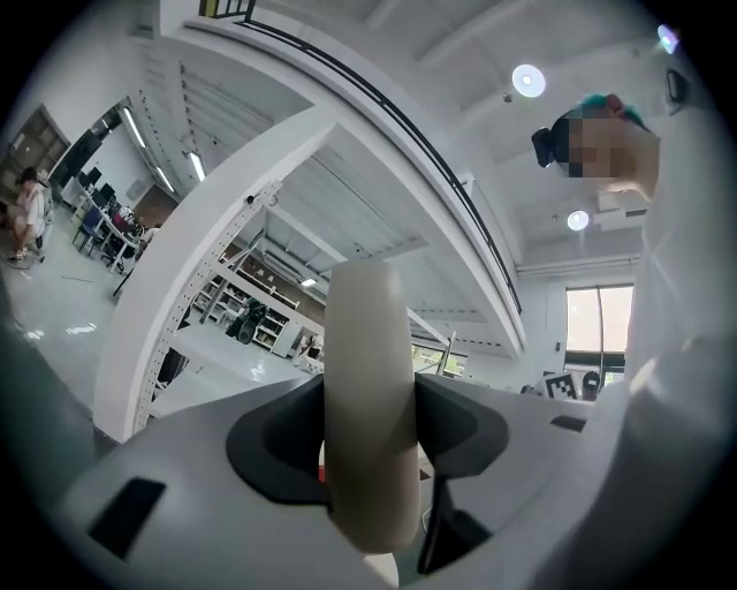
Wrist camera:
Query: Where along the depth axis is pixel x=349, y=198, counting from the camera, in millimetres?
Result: 1962 millimetres
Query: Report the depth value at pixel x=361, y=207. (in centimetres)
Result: 202.9 centimetres
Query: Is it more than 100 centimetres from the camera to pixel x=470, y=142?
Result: Yes
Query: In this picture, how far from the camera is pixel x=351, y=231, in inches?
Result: 99.4 inches
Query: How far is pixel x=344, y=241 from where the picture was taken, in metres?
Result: 2.862 metres
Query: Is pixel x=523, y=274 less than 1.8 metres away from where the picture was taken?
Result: No
